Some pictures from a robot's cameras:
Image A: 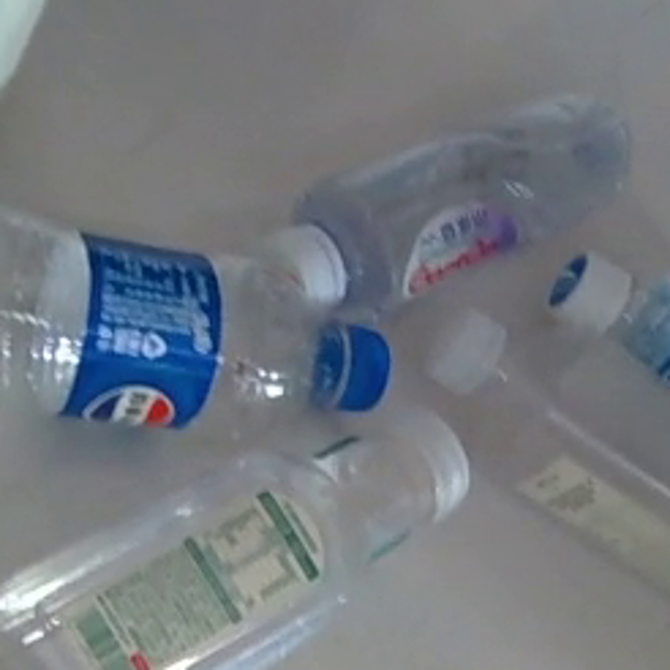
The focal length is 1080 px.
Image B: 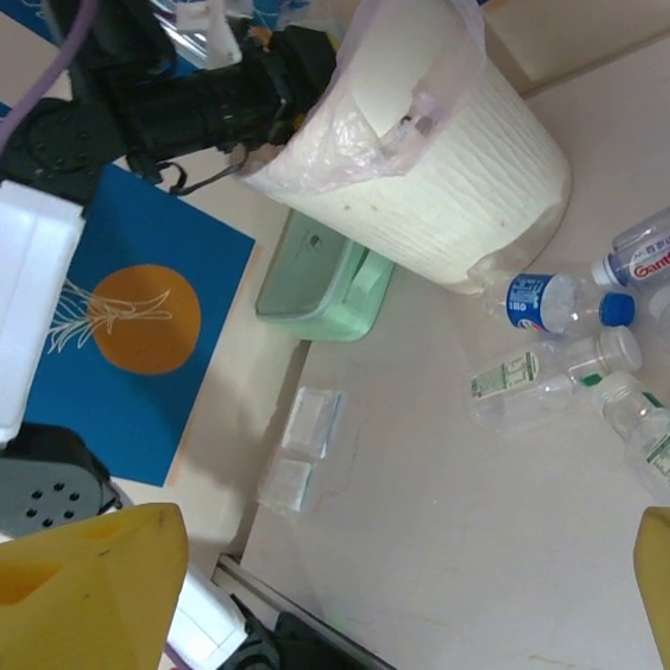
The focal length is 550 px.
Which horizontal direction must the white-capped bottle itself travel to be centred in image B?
left
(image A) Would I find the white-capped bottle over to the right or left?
left
